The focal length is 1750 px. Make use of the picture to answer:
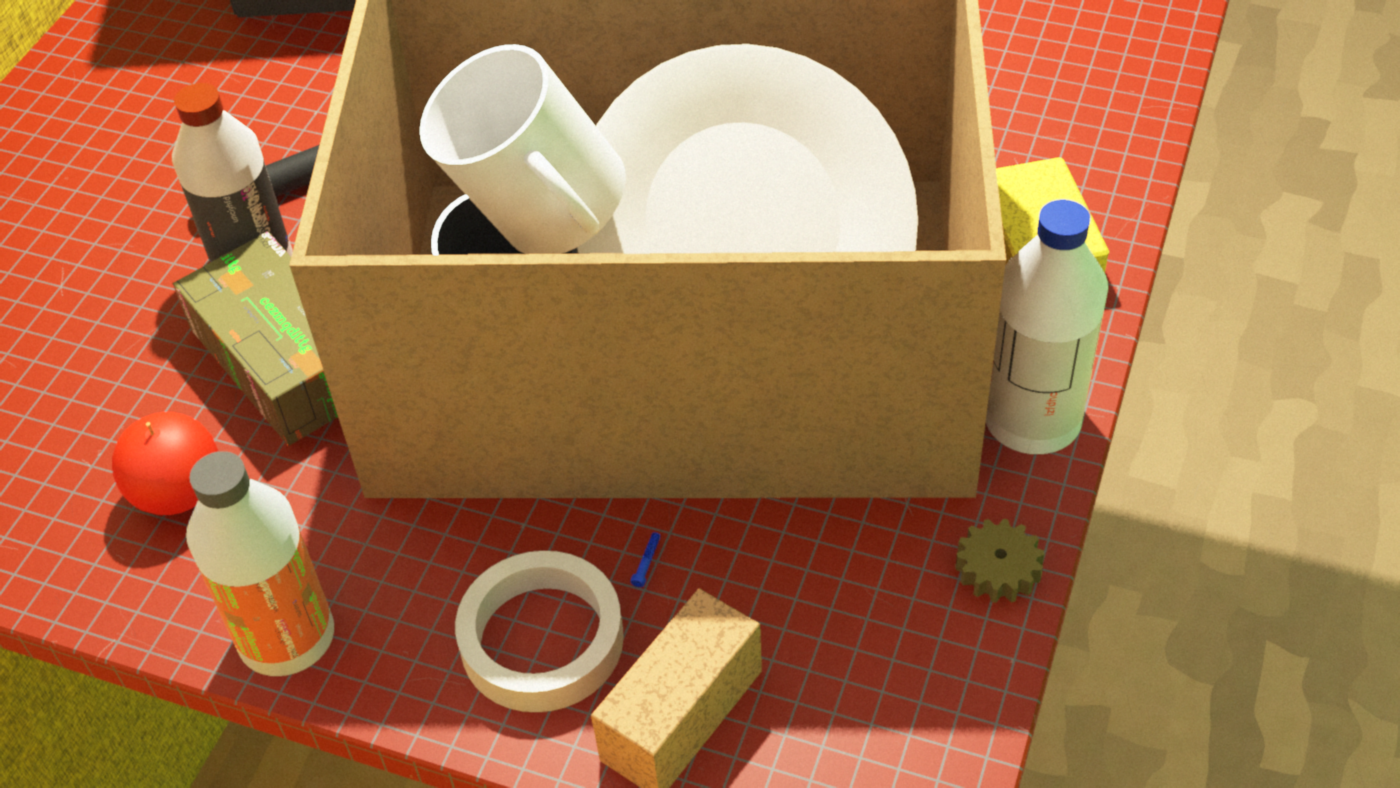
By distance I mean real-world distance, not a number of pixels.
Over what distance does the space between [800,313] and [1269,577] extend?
4.458 ft

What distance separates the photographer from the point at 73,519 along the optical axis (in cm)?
115.4

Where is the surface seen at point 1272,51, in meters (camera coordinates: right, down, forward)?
(0.915, -0.547, 2.798)

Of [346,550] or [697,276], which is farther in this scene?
[346,550]

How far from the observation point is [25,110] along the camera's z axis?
56.01 inches

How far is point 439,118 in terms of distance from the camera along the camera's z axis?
3.470 ft

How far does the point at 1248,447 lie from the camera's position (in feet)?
7.529

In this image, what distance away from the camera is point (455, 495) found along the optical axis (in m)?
1.149

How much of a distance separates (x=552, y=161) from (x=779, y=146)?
0.188 m

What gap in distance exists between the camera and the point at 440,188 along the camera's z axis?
133.7cm

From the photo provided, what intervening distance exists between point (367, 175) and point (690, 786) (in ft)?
1.449

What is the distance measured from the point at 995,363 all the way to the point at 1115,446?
124.3cm

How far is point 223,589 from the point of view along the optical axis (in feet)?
3.278

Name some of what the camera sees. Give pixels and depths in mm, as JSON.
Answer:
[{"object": "bottle", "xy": [223, 175], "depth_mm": 1197}]

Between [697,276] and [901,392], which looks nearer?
[697,276]

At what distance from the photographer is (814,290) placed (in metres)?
0.987

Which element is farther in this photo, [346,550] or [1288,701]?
[1288,701]

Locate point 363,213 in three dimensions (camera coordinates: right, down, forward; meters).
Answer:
(-0.216, -0.116, 1.124)
